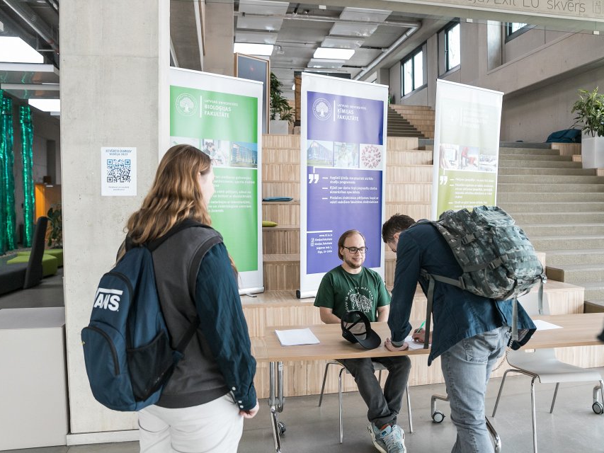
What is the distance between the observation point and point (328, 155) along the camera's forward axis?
3918 mm

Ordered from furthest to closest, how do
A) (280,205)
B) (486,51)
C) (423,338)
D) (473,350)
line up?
1. (486,51)
2. (280,205)
3. (423,338)
4. (473,350)

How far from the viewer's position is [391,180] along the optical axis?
20.3 feet

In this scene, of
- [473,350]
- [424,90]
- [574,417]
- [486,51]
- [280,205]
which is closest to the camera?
[473,350]

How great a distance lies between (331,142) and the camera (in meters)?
3.93

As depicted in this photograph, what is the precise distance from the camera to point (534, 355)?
10.2 feet

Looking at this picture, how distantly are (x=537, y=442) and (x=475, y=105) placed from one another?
286 centimetres

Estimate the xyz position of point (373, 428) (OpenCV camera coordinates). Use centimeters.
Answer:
(41, 115, 274)

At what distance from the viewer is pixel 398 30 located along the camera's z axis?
13534mm

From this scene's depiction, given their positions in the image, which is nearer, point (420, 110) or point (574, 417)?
point (574, 417)

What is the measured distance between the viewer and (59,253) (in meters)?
8.72

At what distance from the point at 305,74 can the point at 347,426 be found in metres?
2.52

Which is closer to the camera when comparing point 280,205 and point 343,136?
point 343,136

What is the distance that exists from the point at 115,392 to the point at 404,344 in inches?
60.2

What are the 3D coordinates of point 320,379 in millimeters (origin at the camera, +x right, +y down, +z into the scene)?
(142, 1185, 3714)

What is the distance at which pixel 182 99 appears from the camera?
3.52 m

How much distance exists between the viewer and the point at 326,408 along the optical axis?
344cm

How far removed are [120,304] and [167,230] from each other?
24 centimetres

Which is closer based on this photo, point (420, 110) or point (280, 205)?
point (280, 205)

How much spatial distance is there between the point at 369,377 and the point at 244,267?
157 centimetres

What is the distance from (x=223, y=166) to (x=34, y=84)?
572cm

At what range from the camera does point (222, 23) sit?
8824mm

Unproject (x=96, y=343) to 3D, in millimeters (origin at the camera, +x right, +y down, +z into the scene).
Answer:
(-540, 308, 1265)
